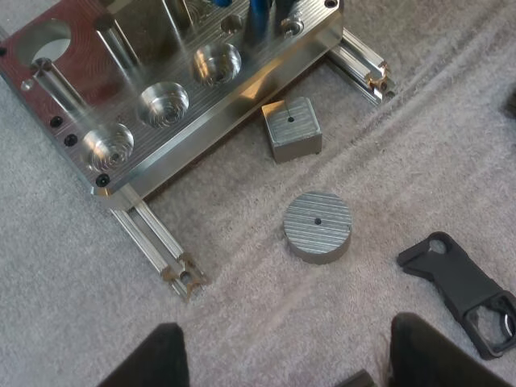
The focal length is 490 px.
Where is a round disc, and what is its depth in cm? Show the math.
Pixel: (318, 228)
Edges: (317, 192), (317, 263)
Apparent span = 263 - 192 = 71 px
Real span ≈ 5.3 cm
Depth = focal length × real span / apparent span = 490 × 5.3 / 71 = 36.6 cm
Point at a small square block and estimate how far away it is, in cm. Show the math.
Pixel: (292, 130)
Edges: (285, 100), (300, 156)
Apparent span = √((300 - 285)² + (156 - 100)²) = 58 px
Real span ≈ 4.7 cm
Depth = focal length × real span / apparent span = 490 × 4.7 / 58 = 39.7 cm
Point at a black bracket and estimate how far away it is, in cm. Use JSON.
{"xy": [459, 278], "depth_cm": 34.3}
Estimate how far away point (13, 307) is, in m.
0.392
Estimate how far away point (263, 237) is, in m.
0.386
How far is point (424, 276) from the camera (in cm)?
35.3
